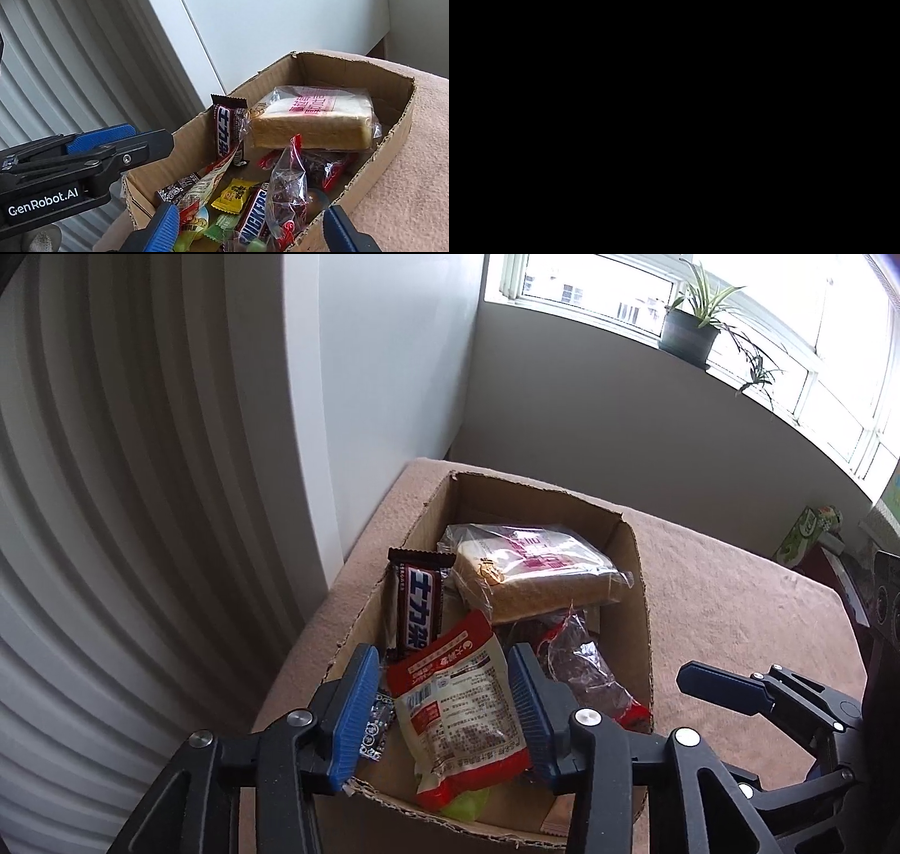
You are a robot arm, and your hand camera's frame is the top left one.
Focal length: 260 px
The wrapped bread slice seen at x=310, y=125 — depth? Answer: about 8.1 in
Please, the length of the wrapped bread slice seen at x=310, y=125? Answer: about 4.4 in
